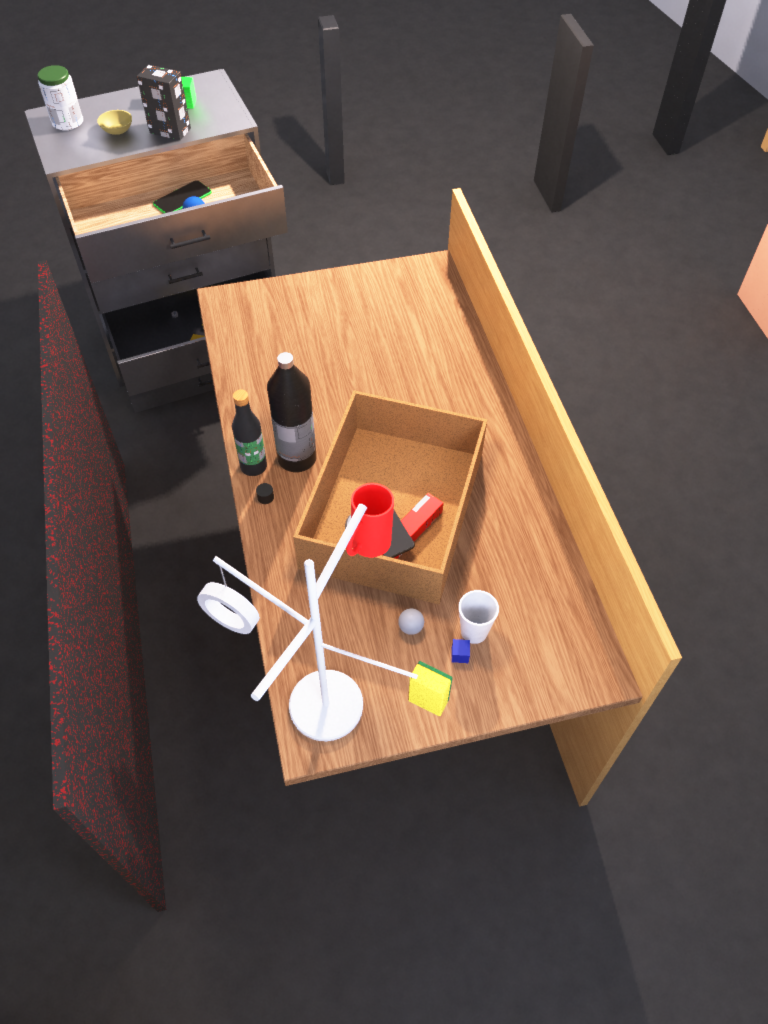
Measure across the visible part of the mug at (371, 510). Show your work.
True size ≈ 12.1 cm
Edge pixels: (367, 556), (374, 483)
Size in pixels = √((374 - 367)² + (556 - 483)²) = 73 px
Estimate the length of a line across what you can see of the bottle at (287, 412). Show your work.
True size ≈ 8.4 cm
Edge pixels: (271, 414), (312, 410)
Size in pixels = √((312 - 271)² + (414 - 410)²) = 41 px
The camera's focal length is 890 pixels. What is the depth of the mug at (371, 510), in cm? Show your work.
Distance = focal length × true size / size in pixels = 890 × 12.1 / 73 = 147.5 cm
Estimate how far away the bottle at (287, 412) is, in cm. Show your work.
Distance = focal length × true size / size in pixels = 890 × 8.4 / 41 = 182.3 cm
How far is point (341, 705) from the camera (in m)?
1.638
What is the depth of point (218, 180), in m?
2.575
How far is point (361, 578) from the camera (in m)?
1.779
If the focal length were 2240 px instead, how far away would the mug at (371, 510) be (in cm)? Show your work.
Distance = focal length × true size / size in pixels = 2240 × 12.1 / 73 = 371.3 cm
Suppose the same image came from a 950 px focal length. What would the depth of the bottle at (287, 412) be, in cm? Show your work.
Distance = focal length × true size / size in pixels = 950 × 8.4 / 41 = 194.6 cm
